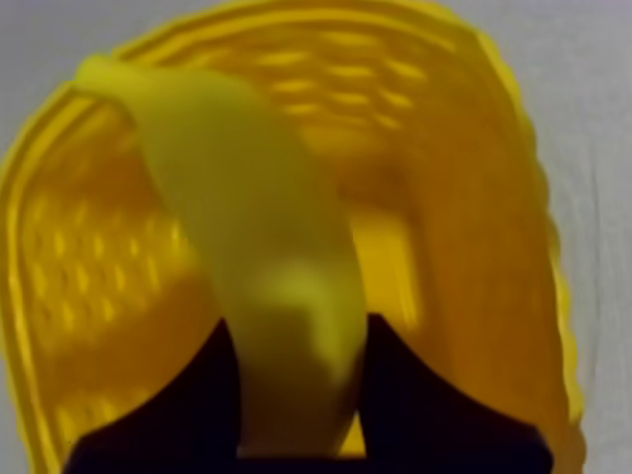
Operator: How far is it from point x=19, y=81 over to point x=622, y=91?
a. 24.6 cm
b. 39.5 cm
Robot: b.
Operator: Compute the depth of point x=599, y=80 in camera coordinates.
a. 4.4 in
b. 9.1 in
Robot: b.
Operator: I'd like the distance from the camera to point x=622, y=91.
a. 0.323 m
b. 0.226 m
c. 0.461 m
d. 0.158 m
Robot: b.
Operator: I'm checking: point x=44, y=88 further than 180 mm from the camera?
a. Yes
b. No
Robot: a.
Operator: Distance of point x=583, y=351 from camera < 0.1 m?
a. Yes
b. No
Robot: b.
